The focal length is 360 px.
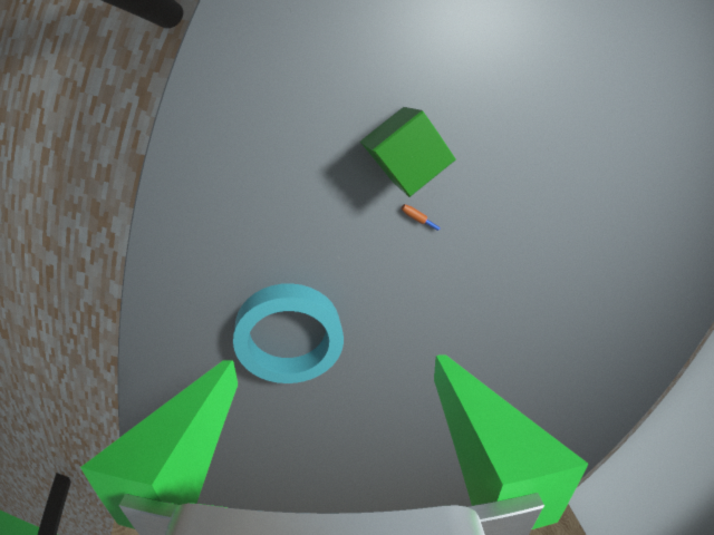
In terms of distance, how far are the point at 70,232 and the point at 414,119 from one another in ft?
4.498

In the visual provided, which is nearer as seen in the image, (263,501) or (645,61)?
(645,61)

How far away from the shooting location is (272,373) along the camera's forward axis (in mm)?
339

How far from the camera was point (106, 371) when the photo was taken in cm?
135.9

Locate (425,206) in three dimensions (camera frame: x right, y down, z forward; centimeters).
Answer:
(6.0, -5.4, 31.4)

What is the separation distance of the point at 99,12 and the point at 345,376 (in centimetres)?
127.5

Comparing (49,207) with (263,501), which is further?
(49,207)

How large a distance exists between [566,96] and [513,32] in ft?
0.276

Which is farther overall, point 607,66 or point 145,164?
point 607,66

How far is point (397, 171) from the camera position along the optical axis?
247mm

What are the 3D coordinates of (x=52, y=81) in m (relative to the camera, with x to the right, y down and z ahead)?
(-1.015, -0.620, 0.800)

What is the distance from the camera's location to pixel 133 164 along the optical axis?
3.316 feet

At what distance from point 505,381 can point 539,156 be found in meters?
0.307

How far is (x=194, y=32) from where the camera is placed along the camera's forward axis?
21.0 cm

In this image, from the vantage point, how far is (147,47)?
0.849 metres

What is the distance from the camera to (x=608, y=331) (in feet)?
1.541

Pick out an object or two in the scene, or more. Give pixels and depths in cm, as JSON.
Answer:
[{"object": "plug", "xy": [417, 215], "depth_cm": 30.7}, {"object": "cube", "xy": [408, 149], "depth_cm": 24.1}]

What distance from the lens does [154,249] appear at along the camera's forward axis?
282 millimetres
